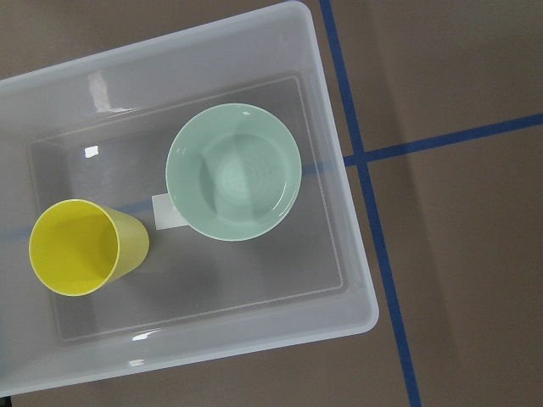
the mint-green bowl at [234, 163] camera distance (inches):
15.2
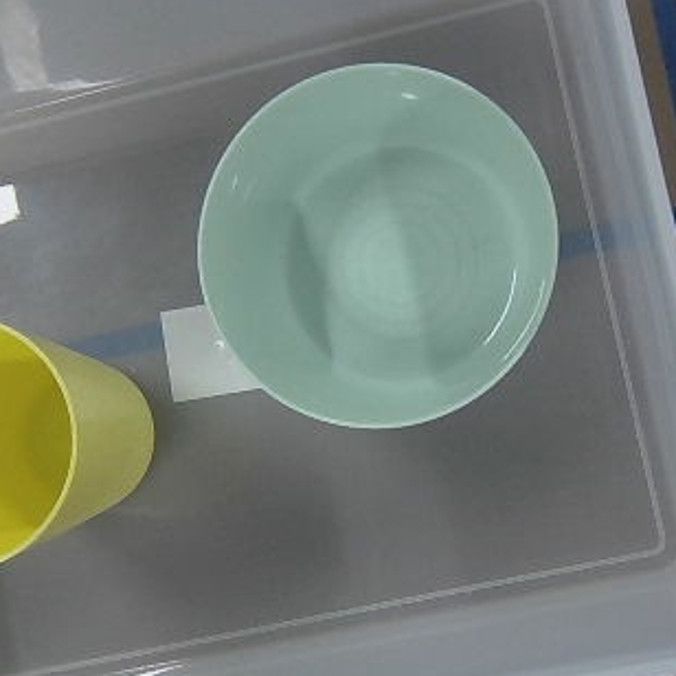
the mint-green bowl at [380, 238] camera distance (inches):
14.9
